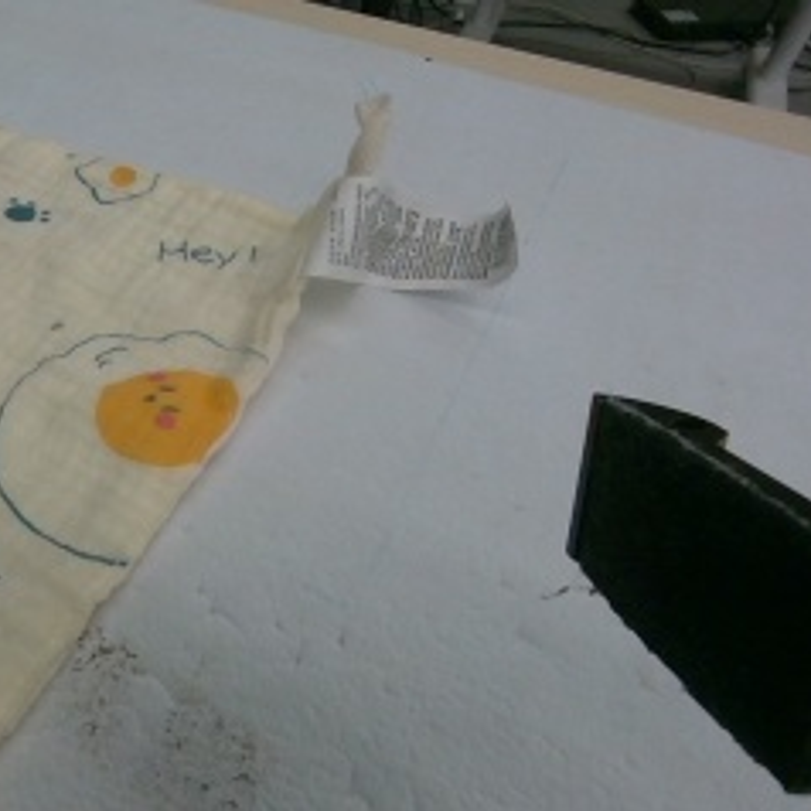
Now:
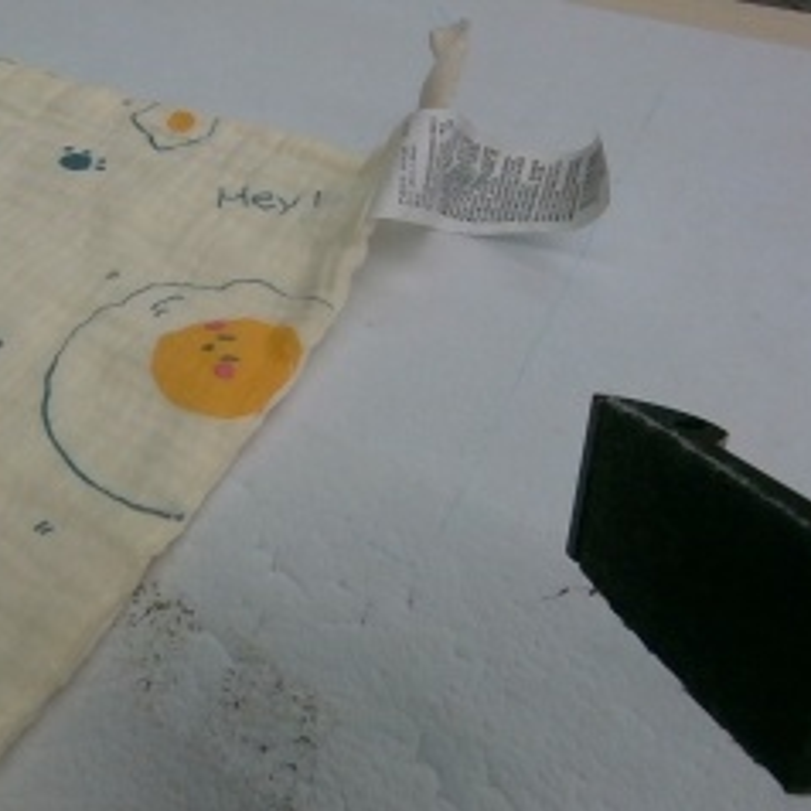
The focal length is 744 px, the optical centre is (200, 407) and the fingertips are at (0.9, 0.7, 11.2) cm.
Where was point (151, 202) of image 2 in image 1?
[95, 255]
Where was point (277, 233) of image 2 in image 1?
[216, 287]
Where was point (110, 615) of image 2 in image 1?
[57, 660]
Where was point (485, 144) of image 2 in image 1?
[407, 207]
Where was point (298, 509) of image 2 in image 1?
[236, 554]
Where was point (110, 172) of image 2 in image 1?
[54, 224]
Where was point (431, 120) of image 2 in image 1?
[357, 188]
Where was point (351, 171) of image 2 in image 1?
[285, 228]
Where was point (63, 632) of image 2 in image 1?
[10, 679]
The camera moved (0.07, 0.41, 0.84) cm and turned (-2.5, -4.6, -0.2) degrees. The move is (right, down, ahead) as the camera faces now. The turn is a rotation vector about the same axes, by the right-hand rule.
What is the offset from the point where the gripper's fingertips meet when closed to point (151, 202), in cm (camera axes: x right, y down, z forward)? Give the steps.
Match in image 1: (95, 255)
Lens distortion: small
Without the rotation = (95, 255) rotated by (2.5, 4.6, 0.2) degrees = (155, 222)
Shift in y = 222 - 202 = 20 px
Pixels from centre = 222 - 407 = -185 px
Depth = (focal length × move down - pixels from centre × move ahead) / shift = (744 × 0.41 - (-185) × 0.84) / 20 = (305.04 - (-155.4)) / 20 = 460.44 / 20 = 23.0 cm
Right of the camera = (x - centre x) × depth / focal length = (151 - 200) × 23.0 / 744 = -1.5 cm
Down from the camera = (y - centre y) × depth / focal length = (202 - 407) × 23.0 / 744 = -6.3 cm
From the fingertips = (right, down, depth) - fingertips = (-1.5, -6.3, 23.0) - (0.9, 0.7, 11.2) = (-2.4, -7.0, 11.8) cm
Between the fingers? no
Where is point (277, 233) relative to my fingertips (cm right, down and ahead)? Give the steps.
Match in image 1: (216, 287)
Lens distortion: small
Without the rotation = (216, 287) rotated by (2.5, 4.6, 0.2) degrees = (277, 253)
Shift in y = 253 - 233 = 20 px
Pixels from centre = 253 - 407 = -154 px
Depth = (focal length × move down - pixels from centre × move ahead) / shift = (744 × 0.41 - (-154) × 0.84) / 20 = (305.04 - (-129.36)) / 20 = 434.4 / 20 = 21.7 cm
Right of the camera = (x - centre x) × depth / focal length = (277 - 200) × 21.7 / 744 = 2.2 cm
Down from the camera = (y - centre y) × depth / focal length = (233 - 407) × 21.7 / 744 = -5.1 cm
From the fingertips = (right, down, depth) - fingertips = (2.2, -5.1, 21.7) - (0.9, 0.7, 11.2) = (1.3, -5.8, 10.5) cm
Between the fingers? no
